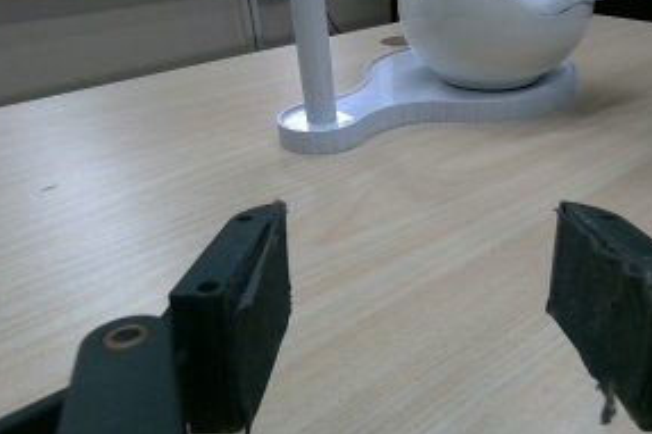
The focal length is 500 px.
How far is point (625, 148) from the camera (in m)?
0.294
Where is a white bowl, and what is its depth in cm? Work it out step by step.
Location: (491, 44)
Endpoints: (399, 3), (565, 58)
Apparent size = √((565 − 399)² + (58 − 3)²) = 175 px
Real size ≈ 11.8 cm
Distance from the camera = focal length × real size / apparent size = 500 × 11.8 / 175 = 33.7 cm
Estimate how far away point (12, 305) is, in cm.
19.5
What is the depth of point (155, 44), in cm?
139.5
